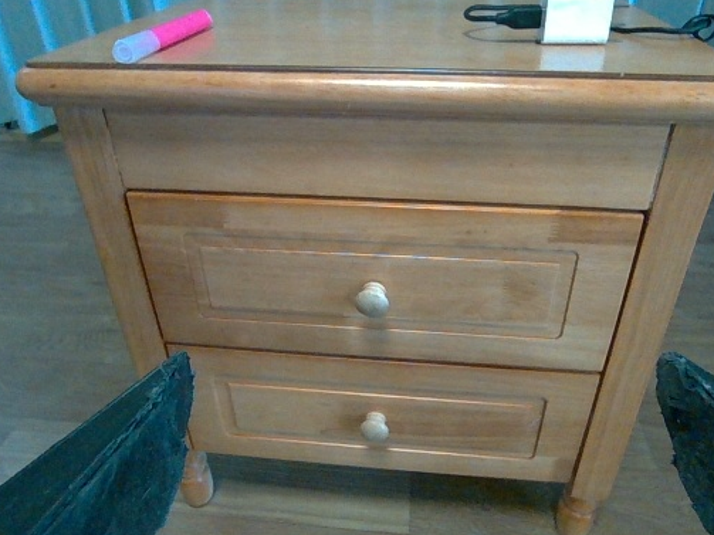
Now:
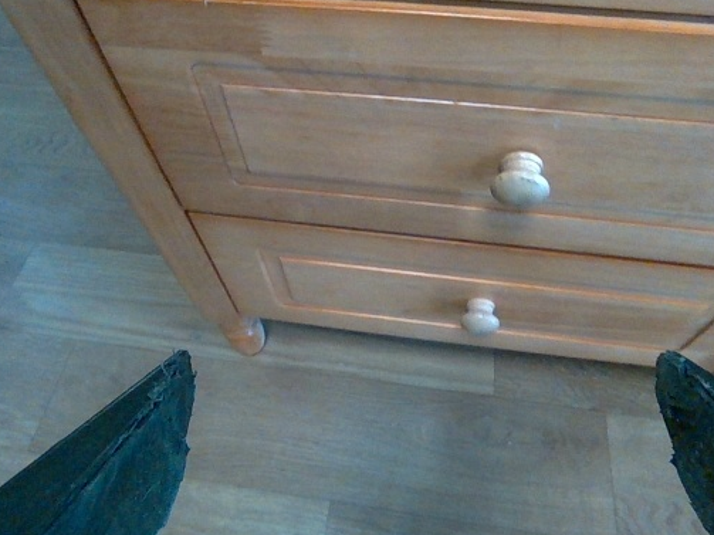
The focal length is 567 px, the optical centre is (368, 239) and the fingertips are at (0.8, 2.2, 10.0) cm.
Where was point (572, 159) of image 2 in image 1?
[402, 286]
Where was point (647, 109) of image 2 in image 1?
[432, 252]
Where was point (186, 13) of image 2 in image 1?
[185, 205]
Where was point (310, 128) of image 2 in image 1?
[249, 273]
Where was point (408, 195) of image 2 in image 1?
[311, 319]
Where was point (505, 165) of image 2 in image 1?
[362, 289]
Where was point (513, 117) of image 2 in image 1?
[363, 260]
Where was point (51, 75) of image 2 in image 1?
[100, 245]
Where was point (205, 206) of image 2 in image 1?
[178, 337]
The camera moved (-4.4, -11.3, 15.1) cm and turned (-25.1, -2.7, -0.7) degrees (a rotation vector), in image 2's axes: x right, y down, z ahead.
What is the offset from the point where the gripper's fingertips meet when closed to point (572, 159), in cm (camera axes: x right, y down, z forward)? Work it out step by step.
In image 1: (402, 286)
Lens distortion: small
Corrected for the turn = (402, 286) rotated by (25.1, 2.7, 0.7) degrees = (433, 29)
Parallax in x = 433 − 572 = -139 px
Pixels from centre = 433 − 368 = 65 px
Depth = (focal length × move right − pixels from centre × move ahead) / parallax = (567 × (-4.4) − 65 × 15.1) / (-139) = (-2494.8 − 981.5) / (-139) = -3476.3 / (-139) = 25.0 cm
Right of the camera = (x − centre x) × depth / focal length = (572 − 368) × 25.0 / 567 = 9.0 cm
Down from the camera = (y − centre y) × depth / focal length = (159 − 239) × 25.0 / 567 = -3.5 cm
Offset = (right, down, depth) − fingertips = (9.0, -3.5, 25.0) − (0.8, 2.2, 10.0) = (8.2, -5.7, 15.0) cm
Between the fingers? no
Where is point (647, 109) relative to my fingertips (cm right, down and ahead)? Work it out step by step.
In image 1: (432, 252)
Lens distortion: small
Corrected for the turn = (432, 252) rotated by (25.1, 2.7, 0.7) degrees = (468, -11)
Parallax in x = 468 − 647 = -179 px
Pixels from centre = 468 − 368 = 100 px
Depth = (focal length × move right − pixels from centre × move ahead) / parallax = (567 × (-4.4) − 100 × 15.1) / (-179) = (-2494.8 − 1510) / (-179) = -4004.8 / (-179) = 22.4 cm
Right of the camera ≈ 11.1 cm
Down from the camera ≈ -5.2 cm
Offset = (right, down, depth) − fingertips = (11.1, -5.2, 22.4) − (0.8, 2.2, 10.0) = (10.3, -7.4, 12.4) cm
Between the fingers? no
